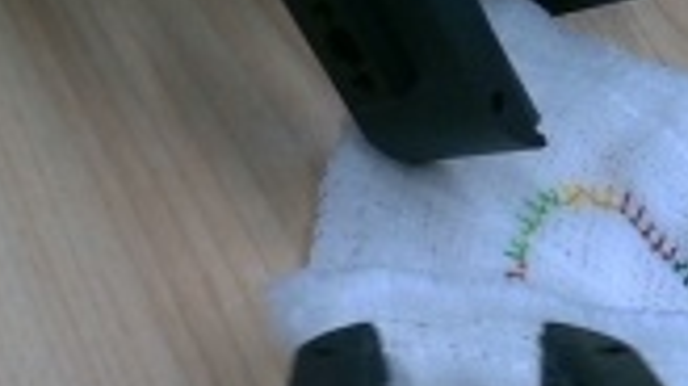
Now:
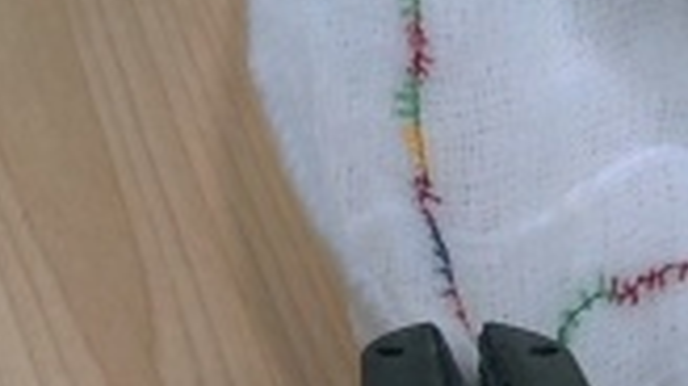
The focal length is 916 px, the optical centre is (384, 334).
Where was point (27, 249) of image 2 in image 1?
out of view
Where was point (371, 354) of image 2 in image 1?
on the gripper
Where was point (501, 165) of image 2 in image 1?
out of view
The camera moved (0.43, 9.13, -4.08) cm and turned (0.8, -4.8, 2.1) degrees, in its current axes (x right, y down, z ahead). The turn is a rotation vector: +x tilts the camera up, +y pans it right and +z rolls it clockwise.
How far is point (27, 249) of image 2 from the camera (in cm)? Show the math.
In image 1: out of view, so can't triangulate
Estimated depth ≈ 12.8 cm
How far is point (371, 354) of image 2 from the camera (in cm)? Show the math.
In image 1: it moves with the camera, so can't triangulate
Estimated depth ≈ 9.6 cm
